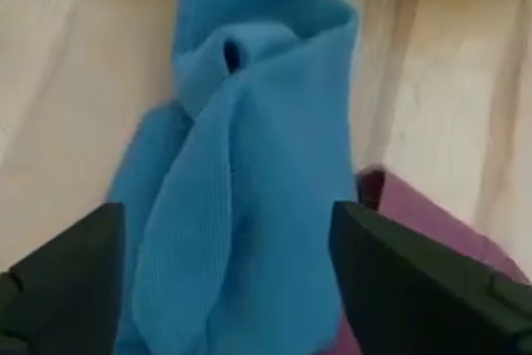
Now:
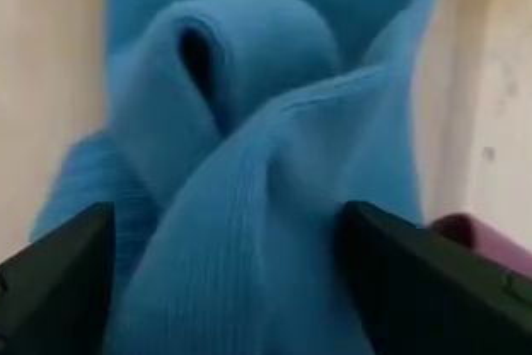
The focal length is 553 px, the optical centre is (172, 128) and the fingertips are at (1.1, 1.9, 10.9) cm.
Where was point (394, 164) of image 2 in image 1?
[335, 129]
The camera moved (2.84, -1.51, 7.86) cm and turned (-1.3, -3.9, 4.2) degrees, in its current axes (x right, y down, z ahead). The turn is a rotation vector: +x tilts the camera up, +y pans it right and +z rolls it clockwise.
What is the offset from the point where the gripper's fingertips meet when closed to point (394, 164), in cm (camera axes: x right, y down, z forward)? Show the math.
In image 1: (335, 129)
Lens distortion: small
Without the rotation = (335, 129) rotated by (1.3, 3.9, -4.2) degrees = (376, 103)
Parallax in y = 103 - 164 = -61 px
Pixels from centre = 103 - 128 = -25 px
Depth = (focal length * move down - pixels from centre * move ahead) / parallax = (553 * (-1.51) - (-25) * 7.86) / (-61) = (-835.03 - (-196.5)) / (-61) = -638.53 / (-61) = 10.5 cm
Right of the camera = (x - centre x) * depth / focal length = (394 - 172) * 10.5 / 553 = 4.2 cm
Down from the camera = (y - centre y) * depth / focal length = (164 - 128) * 10.5 / 553 = 0.7 cm
Offset = (right, down, depth) - fingertips = (4.2, 0.7, 10.5) - (1.1, 1.9, 10.9) = (3.1, -1.2, -0.4) cm
Between the fingers? maybe
